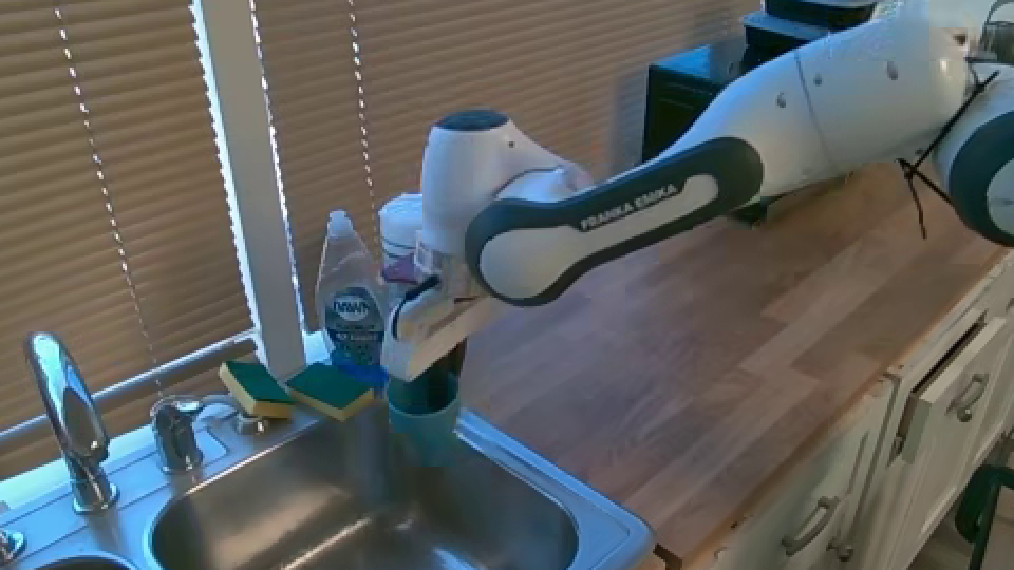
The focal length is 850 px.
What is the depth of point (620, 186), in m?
0.70
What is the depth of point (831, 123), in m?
0.67
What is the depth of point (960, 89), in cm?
64.9
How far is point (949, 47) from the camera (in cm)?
64.1
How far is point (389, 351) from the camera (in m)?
0.86
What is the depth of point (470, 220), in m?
0.82
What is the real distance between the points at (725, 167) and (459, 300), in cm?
32.2
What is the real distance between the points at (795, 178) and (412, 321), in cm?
37.5
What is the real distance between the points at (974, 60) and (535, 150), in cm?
38.1
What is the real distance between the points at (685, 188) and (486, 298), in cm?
32.4
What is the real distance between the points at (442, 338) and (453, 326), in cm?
2.0
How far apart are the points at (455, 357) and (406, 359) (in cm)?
11.4
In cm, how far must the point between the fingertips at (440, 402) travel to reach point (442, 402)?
1.6
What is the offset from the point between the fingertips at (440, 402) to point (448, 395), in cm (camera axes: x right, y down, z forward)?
1.1, -0.9, -1.5
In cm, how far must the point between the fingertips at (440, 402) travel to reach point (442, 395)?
2.5
